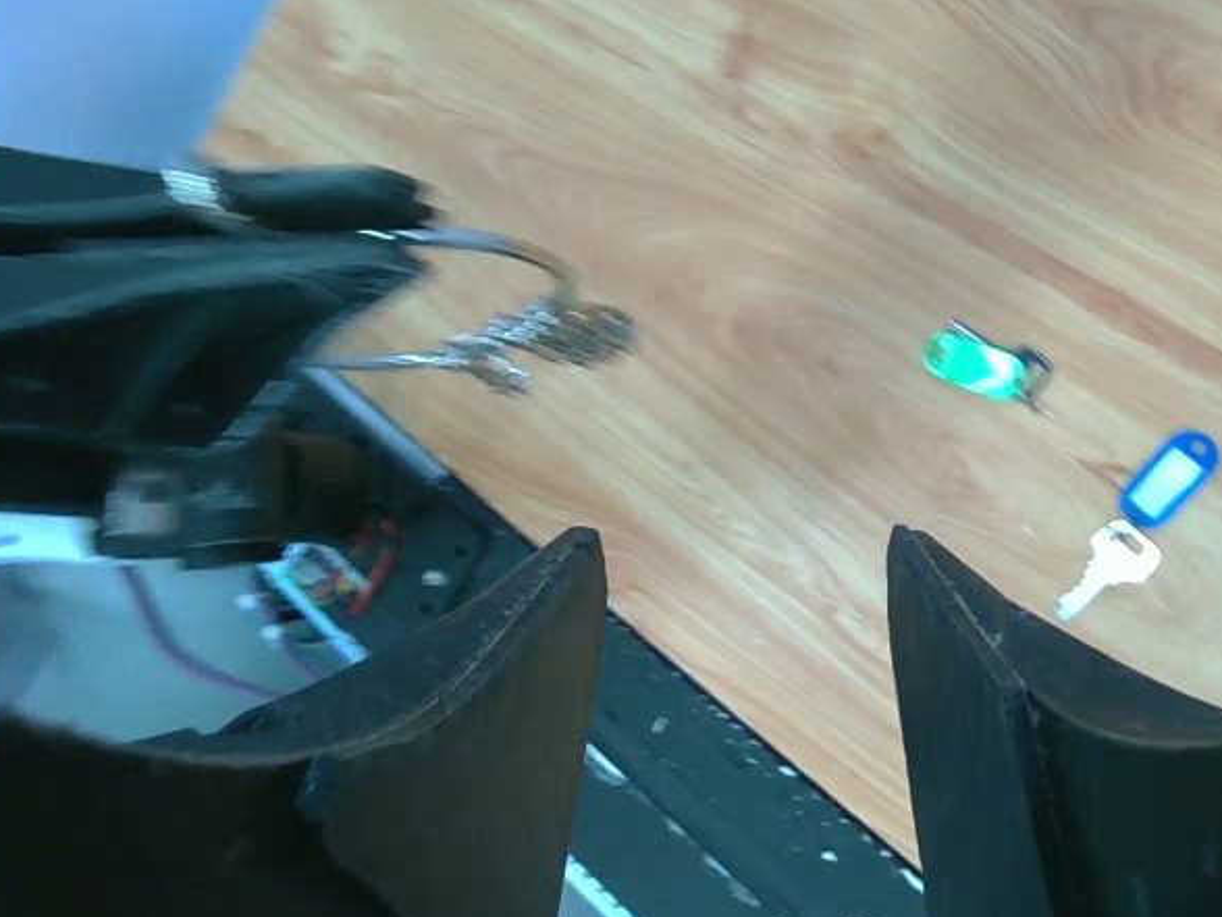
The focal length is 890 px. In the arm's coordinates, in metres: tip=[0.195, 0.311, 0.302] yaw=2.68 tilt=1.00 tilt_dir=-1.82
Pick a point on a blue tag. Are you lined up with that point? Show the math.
Blue tag: pixel (1166, 481)
Spot straight below the gripper: (937, 524)
Gap right in the picture ~ 0.101 m
Gap up in the picture ~ 0.018 m
Picture right, in the arm's axes = (cos(yaw), sin(yaw)) = (cos(2.68), sin(2.68)) = (-0.895, 0.445)
Picture up, in the arm's axes = (-sin(yaw), cos(yaw)) = (-0.445, -0.895)
Move = gap right * picture right + gap up * picture up = 0.101 * (-0.895, 0.445) + 0.018 * (-0.445, -0.895) = (-0.098, 0.029) m
Goal = tip + move = (0.195, 0.311) + (-0.098, 0.029) = (0.097, 0.340) m
Distance to move = sqrt((-0.098)**2 + 0.029**2) = 0.102 m
Lined up (within 0.02 m)? 0.102 >= 0.02, so no
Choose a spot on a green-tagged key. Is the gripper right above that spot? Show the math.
Green-tagged key: pixel (1002, 373)
Spot straight below the gripper: (937, 524)
Gap right in the picture ~ 0.033 m
Gap up in the picture ~ 0.069 m
Picture right, in the arm's axes = (cos(yaw), sin(yaw)) = (cos(2.68), sin(2.68)) = (-0.895, 0.445)
Picture up, in the arm's axes = (-sin(yaw), cos(yaw)) = (-0.445, -0.895)
Move = gap right * picture right + gap up * picture up = 0.033 * (-0.895, 0.445) + 0.069 * (-0.445, -0.895) = (-0.060, -0.047) m
Goal = tip + move = (0.195, 0.311) + (-0.060, -0.047) = (0.135, 0.264) m
Distance to move = sqrt((-0.060)**2 + (-0.047)**2) = 0.076 m
Lined up (within 0.02 m)? 0.076 >= 0.02, so no
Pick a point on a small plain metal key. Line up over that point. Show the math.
Small plain metal key: pixel (1125, 554)
Spot straight below the gripper: (937, 524)
Gap right in the picture ~ 0.083 m
Gap up in the picture ~ -0.014 m
Picture right, in the arm's axes = (cos(yaw), sin(yaw)) = (cos(2.68), sin(2.68)) = (-0.895, 0.445)
Picture up, in the arm's axes = (-sin(yaw), cos(yaw)) = (-0.445, -0.895)
Move = gap right * picture right + gap up * picture up = 0.083 * (-0.895, 0.445) + (-0.014) * (-0.445, -0.895) = (-0.068, 0.049) m
Goal = tip + move = (0.195, 0.311) + (-0.068, 0.049) = (0.127, 0.360) m
Distance to move = sqrt((-0.068)**2 + 0.049**2) = 0.084 m
Lined up already (within 0.02 m)? 0.084 >= 0.02, so no
